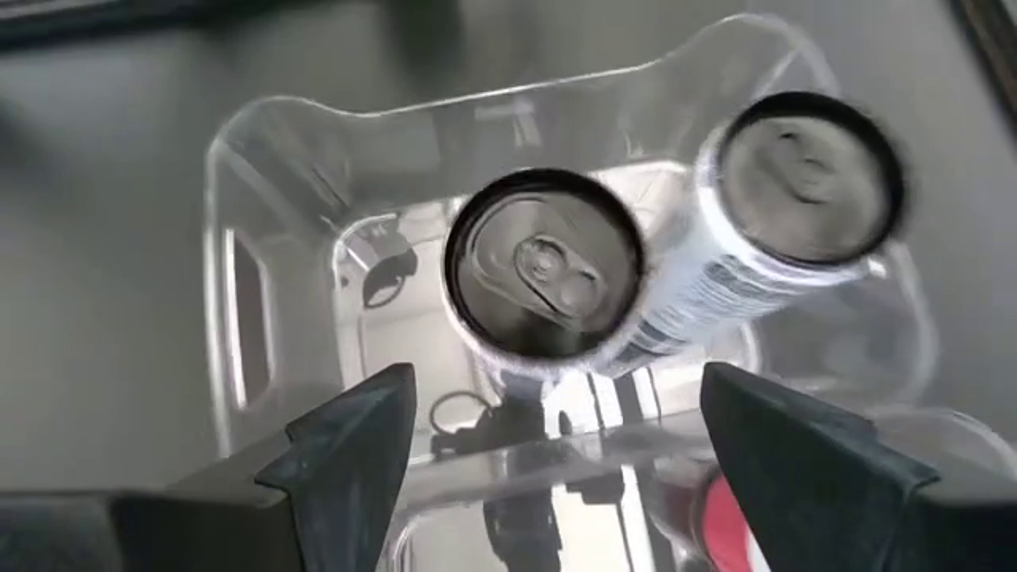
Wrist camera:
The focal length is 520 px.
[request] How far is the can at column 545, row 251 from where the picture was taken? Give it in m. Round it.
[reply] About 0.15 metres
[request] I'd like to know the width of the can at column 545, row 251. Give it in m. Round it.
[reply] About 0.06 metres
